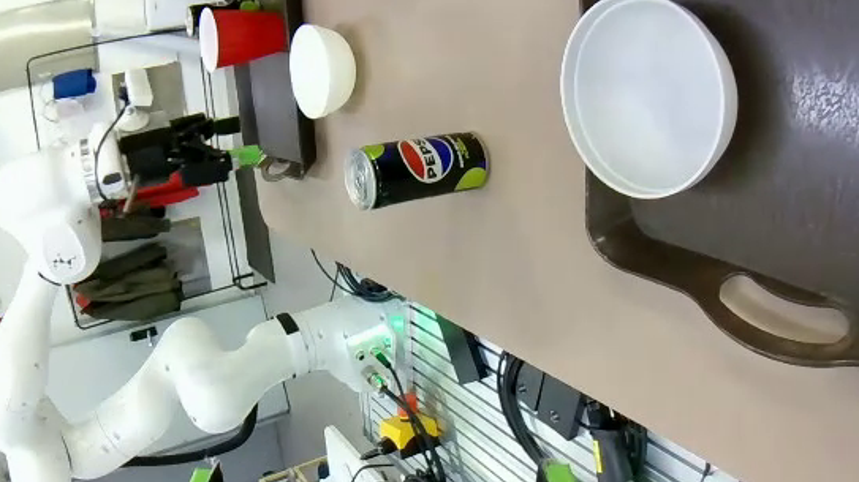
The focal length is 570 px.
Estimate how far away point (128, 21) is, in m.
3.010
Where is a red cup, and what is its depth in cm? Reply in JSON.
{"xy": [236, 37], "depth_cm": 71.7}
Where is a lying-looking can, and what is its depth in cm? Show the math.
Pixel: (416, 168)
Edge pixels: (345, 181), (487, 157)
Apparent span = √((487 − 345)² + (181 − 157)²) = 144 px
Physical span ≈ 12.4 cm
Distance from the camera = focal length × physical span ÷ apparent span = 570 × 12.4 ÷ 144 = 49.1 cm
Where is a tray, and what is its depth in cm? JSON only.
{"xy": [779, 215], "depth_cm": 25.8}
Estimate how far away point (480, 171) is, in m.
0.476
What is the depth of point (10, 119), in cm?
284.4
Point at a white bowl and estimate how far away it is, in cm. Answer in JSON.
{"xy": [647, 87], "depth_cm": 30.6}
